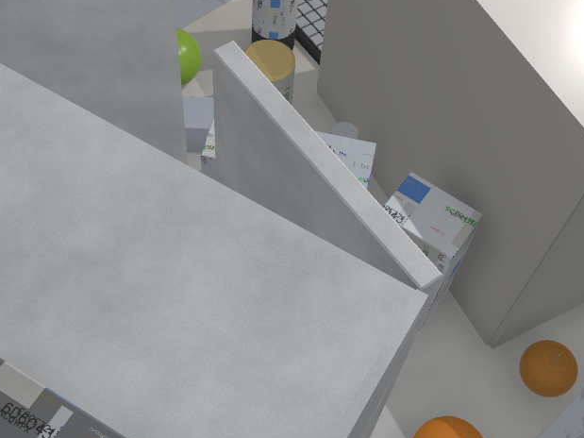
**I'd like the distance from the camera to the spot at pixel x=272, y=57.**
102.4 cm.

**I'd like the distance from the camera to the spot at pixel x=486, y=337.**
97.2 cm.

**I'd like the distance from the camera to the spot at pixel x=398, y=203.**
86.4 cm.

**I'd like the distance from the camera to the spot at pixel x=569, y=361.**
91.9 cm.

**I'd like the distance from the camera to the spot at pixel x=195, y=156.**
109.2 cm.

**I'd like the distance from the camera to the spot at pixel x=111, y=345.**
37.4 cm.

